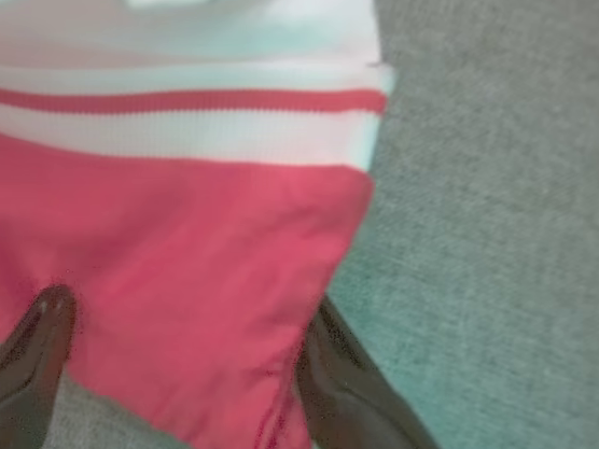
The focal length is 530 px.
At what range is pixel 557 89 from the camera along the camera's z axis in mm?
138

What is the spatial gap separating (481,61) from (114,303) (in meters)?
0.10

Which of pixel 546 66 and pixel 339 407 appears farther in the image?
pixel 546 66

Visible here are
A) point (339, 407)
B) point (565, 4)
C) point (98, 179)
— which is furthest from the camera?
point (565, 4)

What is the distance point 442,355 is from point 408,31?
73mm

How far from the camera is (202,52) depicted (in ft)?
0.34

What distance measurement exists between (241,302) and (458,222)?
5.5 cm

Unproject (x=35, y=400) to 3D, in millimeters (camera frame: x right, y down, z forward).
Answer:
(-39, 26, 72)

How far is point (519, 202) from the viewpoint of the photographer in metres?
0.13

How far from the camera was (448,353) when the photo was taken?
119 mm

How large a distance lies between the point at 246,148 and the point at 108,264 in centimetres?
3.5

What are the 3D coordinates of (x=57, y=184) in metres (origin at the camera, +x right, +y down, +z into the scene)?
(-0.048, -0.008, 0.101)

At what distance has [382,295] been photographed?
0.389 ft

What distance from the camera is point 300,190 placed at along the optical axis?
10.0cm

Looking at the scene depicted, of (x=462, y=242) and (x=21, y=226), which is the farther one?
(x=462, y=242)

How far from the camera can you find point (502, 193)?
0.13m

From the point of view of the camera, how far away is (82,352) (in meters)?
0.10

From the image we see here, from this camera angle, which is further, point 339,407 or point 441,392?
point 441,392

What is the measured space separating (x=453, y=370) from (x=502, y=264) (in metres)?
0.03

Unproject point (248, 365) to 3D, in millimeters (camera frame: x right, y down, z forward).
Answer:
(-9, 24, 92)

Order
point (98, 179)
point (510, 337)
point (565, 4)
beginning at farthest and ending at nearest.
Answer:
point (565, 4) → point (510, 337) → point (98, 179)

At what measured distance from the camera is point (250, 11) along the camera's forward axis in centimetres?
10.1
